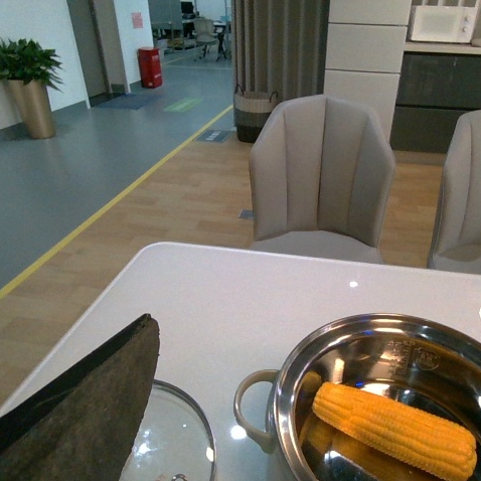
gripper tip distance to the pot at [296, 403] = 288 mm.
